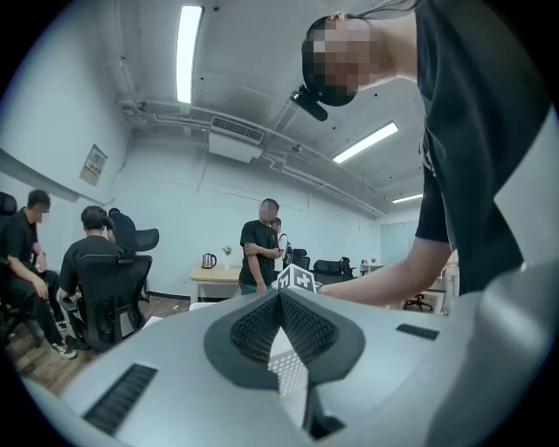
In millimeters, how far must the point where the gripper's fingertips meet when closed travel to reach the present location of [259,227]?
1233

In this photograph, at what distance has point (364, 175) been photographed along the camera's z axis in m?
3.900

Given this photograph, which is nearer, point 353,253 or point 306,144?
point 306,144

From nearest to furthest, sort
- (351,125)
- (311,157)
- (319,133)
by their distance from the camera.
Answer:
(351,125), (319,133), (311,157)

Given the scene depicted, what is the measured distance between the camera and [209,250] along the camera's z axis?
7.708ft

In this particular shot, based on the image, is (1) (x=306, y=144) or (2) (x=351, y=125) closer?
(2) (x=351, y=125)

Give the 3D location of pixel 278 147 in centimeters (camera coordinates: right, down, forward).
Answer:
(-2.4, -169.9, 267.0)

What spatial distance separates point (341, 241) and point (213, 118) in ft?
14.705

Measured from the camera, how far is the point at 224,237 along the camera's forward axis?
8.298ft

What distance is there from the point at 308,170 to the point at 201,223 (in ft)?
9.356

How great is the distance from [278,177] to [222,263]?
2.415 meters

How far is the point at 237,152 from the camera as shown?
92.99 inches

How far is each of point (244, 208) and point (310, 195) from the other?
1.937 meters

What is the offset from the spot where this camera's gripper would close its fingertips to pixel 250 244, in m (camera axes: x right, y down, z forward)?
(-0.274, 0.143, 1.070)

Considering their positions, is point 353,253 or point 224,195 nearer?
point 224,195

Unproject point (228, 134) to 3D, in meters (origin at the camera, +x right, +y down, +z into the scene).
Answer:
(-0.885, -1.565, 1.947)

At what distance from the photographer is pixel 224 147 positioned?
7.244 feet

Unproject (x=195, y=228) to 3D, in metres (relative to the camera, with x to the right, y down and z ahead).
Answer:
(-1.609, 0.091, 2.270)

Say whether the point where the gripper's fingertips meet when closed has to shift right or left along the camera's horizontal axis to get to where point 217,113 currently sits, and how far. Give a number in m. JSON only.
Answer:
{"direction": "left", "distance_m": 0.960}

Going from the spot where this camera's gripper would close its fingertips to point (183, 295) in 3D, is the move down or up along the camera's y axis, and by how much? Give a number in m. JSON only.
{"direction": "down", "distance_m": 1.307}

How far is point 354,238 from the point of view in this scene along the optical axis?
435.5 centimetres

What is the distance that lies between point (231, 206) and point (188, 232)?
0.999 meters

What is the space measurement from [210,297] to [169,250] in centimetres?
120.3

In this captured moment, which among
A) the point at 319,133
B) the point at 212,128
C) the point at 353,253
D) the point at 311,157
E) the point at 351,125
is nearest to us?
the point at 212,128

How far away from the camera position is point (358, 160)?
10.640 feet

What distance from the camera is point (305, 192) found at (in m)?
3.607

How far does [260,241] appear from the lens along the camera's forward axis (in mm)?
1283
